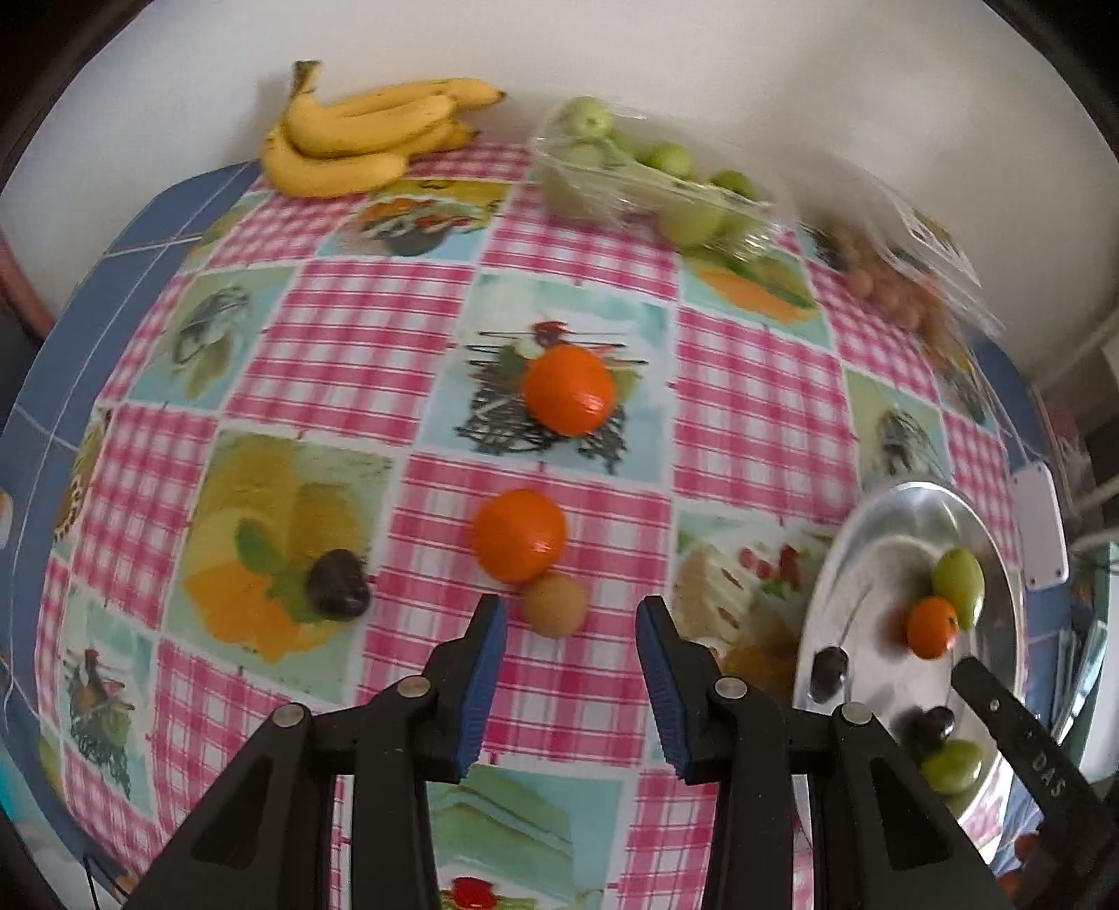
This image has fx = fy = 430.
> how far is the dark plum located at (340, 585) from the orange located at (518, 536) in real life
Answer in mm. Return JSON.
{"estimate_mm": 73}
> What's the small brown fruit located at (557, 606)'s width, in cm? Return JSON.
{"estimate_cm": 2.7}
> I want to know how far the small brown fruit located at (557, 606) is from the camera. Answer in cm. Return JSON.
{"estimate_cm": 15.4}
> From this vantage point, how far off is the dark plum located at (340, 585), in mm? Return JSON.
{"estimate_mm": 146}
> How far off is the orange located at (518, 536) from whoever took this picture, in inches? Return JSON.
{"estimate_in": 5.9}
